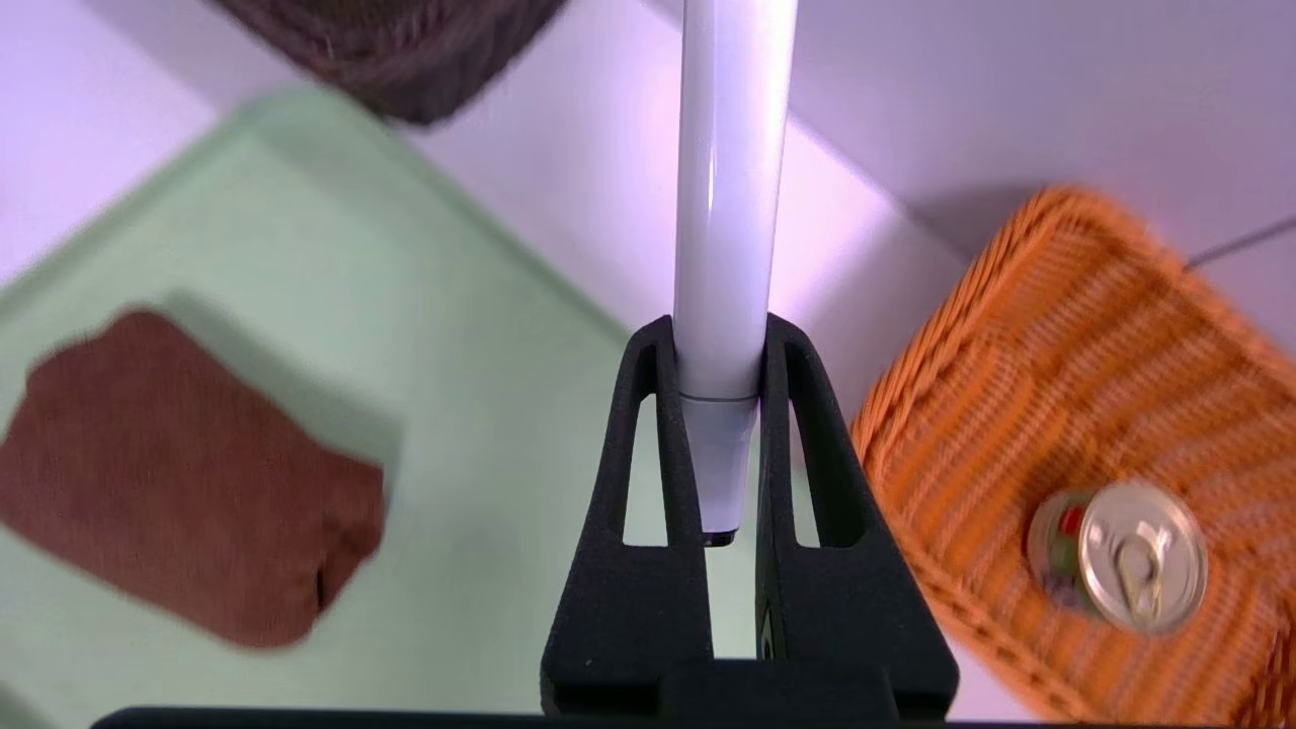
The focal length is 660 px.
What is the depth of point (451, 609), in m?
0.28
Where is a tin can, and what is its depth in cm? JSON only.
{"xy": [1118, 558], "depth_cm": 28.8}
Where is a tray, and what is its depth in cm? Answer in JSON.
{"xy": [317, 254], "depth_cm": 30.1}
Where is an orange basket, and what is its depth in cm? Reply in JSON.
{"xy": [1081, 378], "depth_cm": 33.7}
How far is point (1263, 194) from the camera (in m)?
0.25
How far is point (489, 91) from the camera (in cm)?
34.2
